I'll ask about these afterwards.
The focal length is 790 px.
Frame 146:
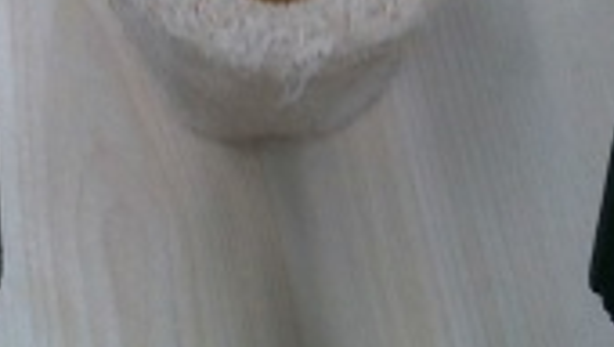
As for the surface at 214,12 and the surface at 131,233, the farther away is the surface at 131,233.
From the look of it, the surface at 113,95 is 18.1 centimetres from the camera.
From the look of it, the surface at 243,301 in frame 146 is 18.1 centimetres from the camera.
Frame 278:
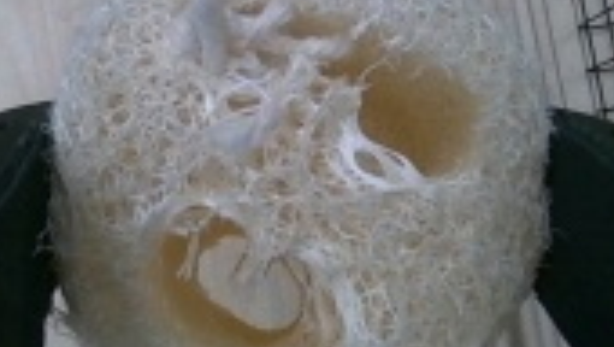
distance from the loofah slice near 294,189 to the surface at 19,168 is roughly 2.8 centimetres
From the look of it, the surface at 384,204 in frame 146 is 18.5 centimetres from the camera.
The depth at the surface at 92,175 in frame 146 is 18.0 centimetres.
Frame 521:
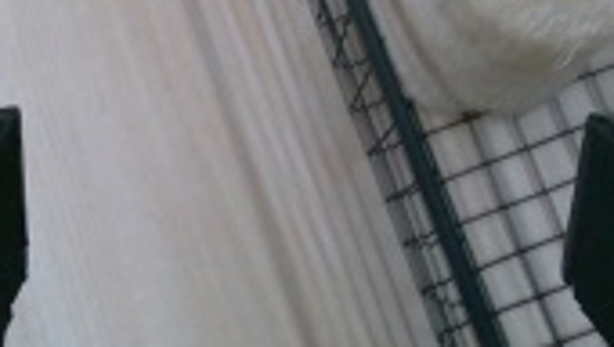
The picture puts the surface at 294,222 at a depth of 22.8 centimetres.
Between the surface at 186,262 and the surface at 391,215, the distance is 6.0 centimetres.
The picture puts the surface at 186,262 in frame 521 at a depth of 22.6 centimetres.
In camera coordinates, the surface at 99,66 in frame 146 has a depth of 18.1 centimetres.
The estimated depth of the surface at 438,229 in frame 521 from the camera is 14.6 centimetres.
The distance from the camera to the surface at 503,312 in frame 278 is 8.1 centimetres.
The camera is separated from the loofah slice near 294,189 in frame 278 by 7.5 centimetres.
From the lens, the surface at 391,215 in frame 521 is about 22.9 centimetres away.
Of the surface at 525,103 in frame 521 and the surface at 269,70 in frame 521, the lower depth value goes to the surface at 525,103 in frame 521.
